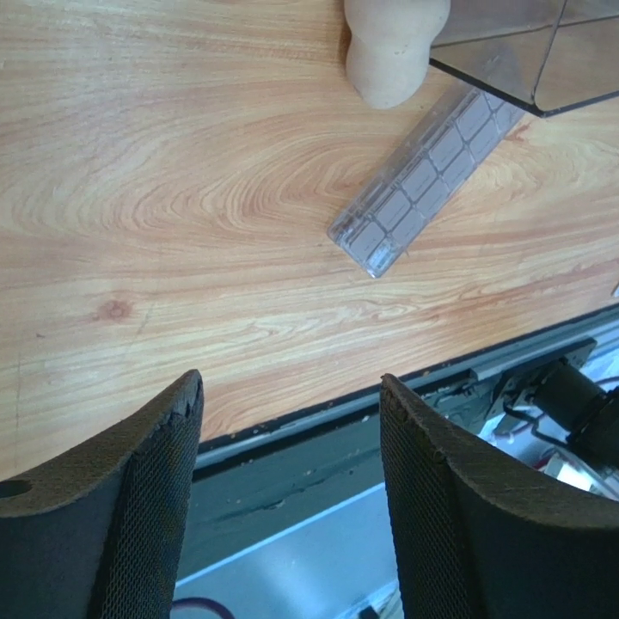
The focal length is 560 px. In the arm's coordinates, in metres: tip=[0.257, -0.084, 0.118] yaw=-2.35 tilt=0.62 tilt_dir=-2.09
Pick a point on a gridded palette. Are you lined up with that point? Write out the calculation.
Gridded palette: pixel (458, 134)
Spot straight below the gripper: (128, 203)
Gap right in the picture ≈ 0.175 m
Gap up in the picture ≈ -0.008 m (measured in the arm's xy plane; from this camera angle, the point appears above the landing spot)
Picture right, in the arm's axes = (cos(yaw), sin(yaw)) = (cos(-2.35), sin(-2.35)) = (-0.703, -0.711)
Picture up, in the arm's axes = (-sin(yaw), cos(yaw)) = (0.711, -0.703)
Move = gap right × picture right + gap up × picture up = 0.175 × (-0.703, -0.711) + (-0.008) × (0.711, -0.703) = (-0.129, -0.119) m
Goal = tip + move = (0.257, -0.084) + (-0.129, -0.119) = (0.128, -0.203) m
Distance to move = √((-0.129)² + (-0.119)²) = 0.176 m
Lined up (within 0.02 m)? 0.176 ≥ 0.02, so no
